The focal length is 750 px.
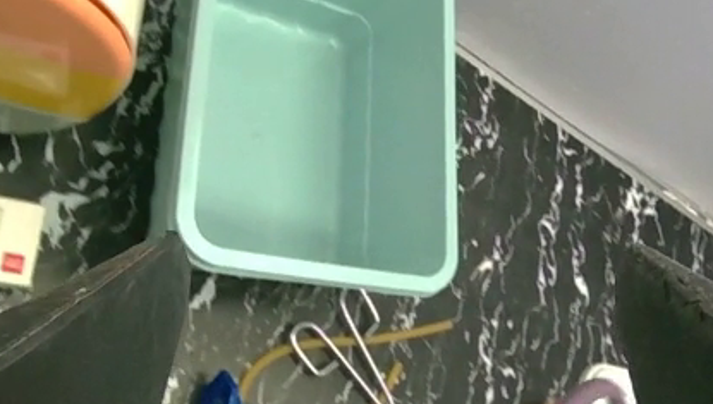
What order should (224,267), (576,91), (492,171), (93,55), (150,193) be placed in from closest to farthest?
(93,55), (224,267), (150,193), (492,171), (576,91)

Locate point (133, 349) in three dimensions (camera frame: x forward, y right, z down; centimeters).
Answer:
(12.7, -3.7, 2.4)

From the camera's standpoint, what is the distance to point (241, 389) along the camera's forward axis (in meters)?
0.589

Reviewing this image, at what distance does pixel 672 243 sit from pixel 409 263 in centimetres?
51.4

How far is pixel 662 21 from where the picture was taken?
724 millimetres

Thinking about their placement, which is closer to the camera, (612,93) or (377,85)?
(377,85)

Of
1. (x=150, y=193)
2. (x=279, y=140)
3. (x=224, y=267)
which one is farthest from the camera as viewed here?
(x=279, y=140)

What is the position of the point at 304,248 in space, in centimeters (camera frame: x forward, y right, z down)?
(64.7, -4.3, 3.9)

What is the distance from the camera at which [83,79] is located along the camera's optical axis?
0.421m

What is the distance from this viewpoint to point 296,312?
63.6 centimetres

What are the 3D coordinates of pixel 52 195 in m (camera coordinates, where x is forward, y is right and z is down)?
(0.555, -0.220, -0.005)

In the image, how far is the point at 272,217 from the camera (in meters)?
0.638

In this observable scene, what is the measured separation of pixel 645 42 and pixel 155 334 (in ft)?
2.398

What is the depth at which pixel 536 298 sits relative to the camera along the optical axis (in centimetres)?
78.7

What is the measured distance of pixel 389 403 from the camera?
66.1 centimetres

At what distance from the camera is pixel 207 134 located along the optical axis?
62.5 centimetres

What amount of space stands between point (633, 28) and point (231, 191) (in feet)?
1.450

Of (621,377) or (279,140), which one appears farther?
(621,377)

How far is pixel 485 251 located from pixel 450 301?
7.2cm

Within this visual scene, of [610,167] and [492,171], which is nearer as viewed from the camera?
[492,171]

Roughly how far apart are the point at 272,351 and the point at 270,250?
0.271 ft

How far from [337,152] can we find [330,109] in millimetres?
43

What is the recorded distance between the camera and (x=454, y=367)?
71.0 centimetres
